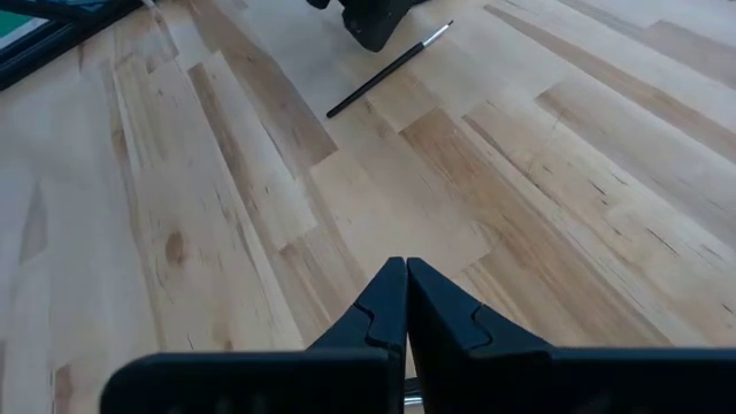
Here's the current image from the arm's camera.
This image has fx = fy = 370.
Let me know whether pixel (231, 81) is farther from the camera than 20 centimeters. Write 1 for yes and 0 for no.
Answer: 1
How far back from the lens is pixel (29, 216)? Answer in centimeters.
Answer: 36.7 centimeters
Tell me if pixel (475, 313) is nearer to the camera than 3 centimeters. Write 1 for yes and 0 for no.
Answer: 0
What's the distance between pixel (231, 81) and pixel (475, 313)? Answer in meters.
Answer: 0.386 meters
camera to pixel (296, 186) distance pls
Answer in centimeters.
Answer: 29.2 centimeters
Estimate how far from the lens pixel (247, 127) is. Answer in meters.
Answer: 0.342 meters
